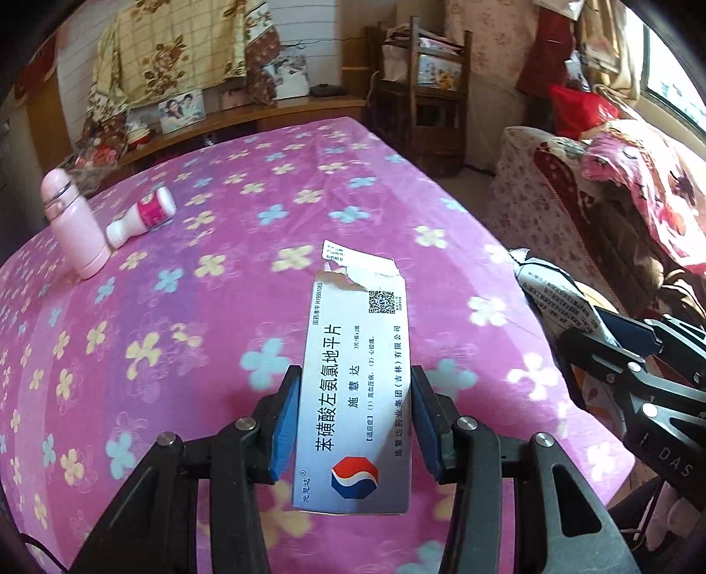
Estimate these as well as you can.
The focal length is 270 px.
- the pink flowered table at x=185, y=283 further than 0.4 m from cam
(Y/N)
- N
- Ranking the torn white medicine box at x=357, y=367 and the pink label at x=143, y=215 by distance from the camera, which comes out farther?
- The pink label is the more distant one.
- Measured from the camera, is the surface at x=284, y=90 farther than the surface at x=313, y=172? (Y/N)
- Y
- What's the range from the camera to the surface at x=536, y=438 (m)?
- About 0.062 m from the camera.
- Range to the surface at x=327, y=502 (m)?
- Depth: 0.081 m.
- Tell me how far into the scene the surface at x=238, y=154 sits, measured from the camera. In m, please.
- About 0.470 m from the camera.
